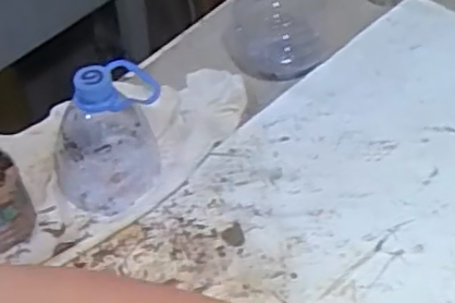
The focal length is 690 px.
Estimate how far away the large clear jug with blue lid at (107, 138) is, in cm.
63.5
